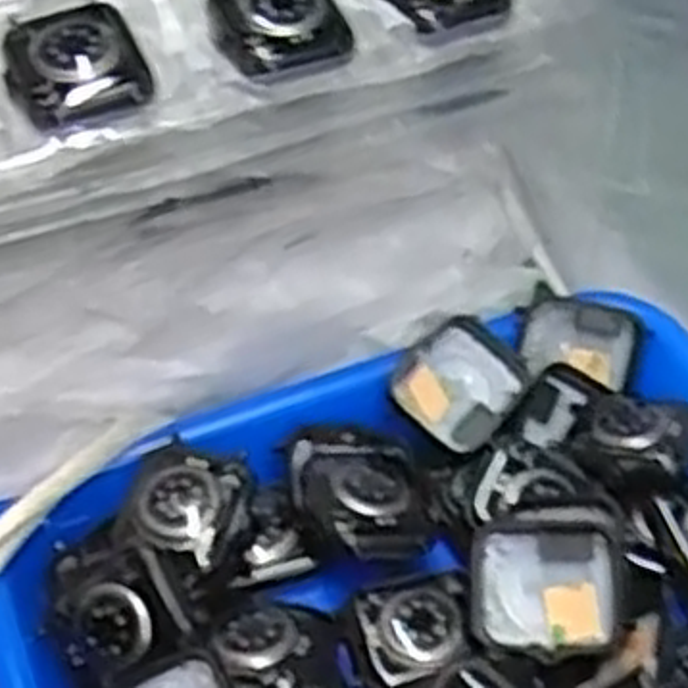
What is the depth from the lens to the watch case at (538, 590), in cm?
37.3
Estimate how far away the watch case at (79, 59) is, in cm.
36.1
